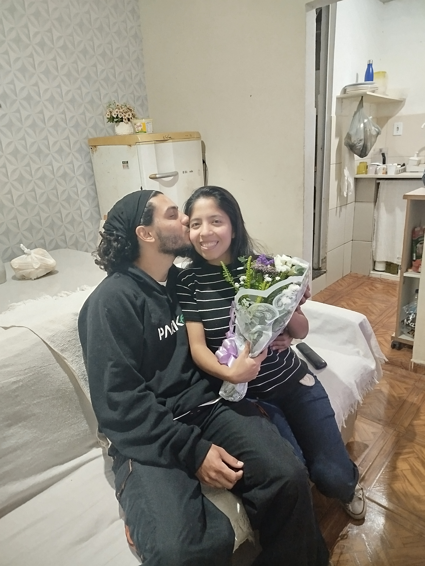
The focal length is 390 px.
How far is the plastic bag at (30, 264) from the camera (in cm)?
181.5
